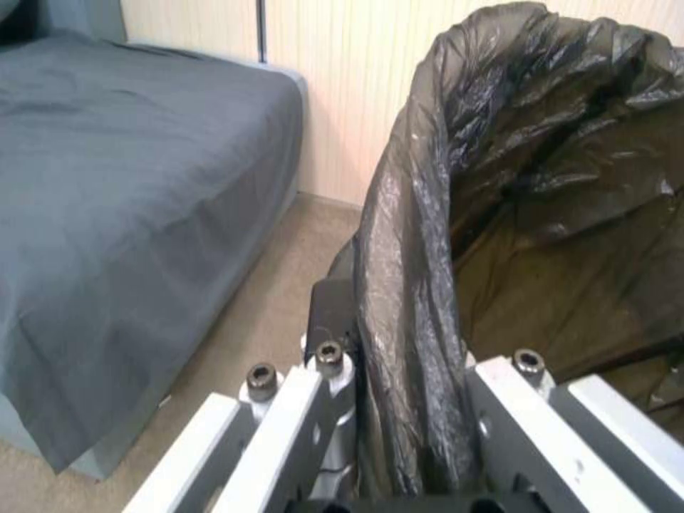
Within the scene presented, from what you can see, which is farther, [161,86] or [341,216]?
[341,216]

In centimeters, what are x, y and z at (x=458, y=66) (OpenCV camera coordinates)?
(5.1, -6.4, 15.1)

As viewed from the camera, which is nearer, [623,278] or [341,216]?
[623,278]

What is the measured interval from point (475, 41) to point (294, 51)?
0.857m

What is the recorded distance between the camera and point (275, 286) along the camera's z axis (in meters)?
0.811

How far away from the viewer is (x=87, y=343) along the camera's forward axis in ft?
1.104

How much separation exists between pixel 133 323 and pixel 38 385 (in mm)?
92

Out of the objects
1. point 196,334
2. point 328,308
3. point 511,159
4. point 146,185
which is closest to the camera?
point 328,308

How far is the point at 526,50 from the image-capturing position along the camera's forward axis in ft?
0.522

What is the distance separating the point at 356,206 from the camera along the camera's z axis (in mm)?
1083

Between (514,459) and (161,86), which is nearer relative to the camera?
(514,459)

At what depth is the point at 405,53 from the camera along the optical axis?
851 millimetres

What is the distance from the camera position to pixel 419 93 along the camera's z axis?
139mm

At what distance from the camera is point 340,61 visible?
899 millimetres

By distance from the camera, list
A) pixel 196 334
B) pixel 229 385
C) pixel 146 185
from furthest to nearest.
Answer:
pixel 229 385 > pixel 196 334 > pixel 146 185

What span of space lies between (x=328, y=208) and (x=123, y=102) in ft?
1.895

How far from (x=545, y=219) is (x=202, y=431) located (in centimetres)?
20.2

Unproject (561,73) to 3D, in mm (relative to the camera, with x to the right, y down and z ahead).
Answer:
(105, -69, 167)

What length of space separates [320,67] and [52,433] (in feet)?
2.643

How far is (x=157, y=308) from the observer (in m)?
0.417

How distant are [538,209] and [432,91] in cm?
10.6

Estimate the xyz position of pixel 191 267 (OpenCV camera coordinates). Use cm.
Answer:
(-20.4, 0.4, 47.4)

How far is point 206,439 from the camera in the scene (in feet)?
0.264
